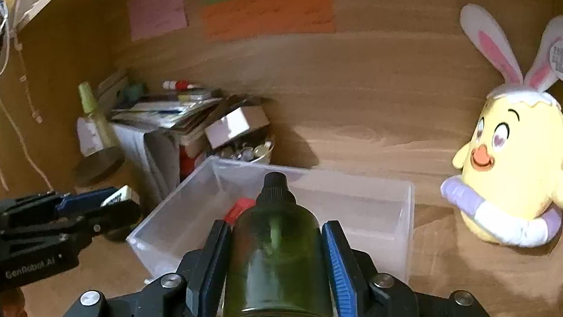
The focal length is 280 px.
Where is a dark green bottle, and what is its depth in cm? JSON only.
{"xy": [277, 266], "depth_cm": 8.8}
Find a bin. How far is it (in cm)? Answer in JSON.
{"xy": [310, 173], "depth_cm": 30.6}
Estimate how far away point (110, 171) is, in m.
0.306
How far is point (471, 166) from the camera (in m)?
0.251
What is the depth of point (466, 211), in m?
0.225
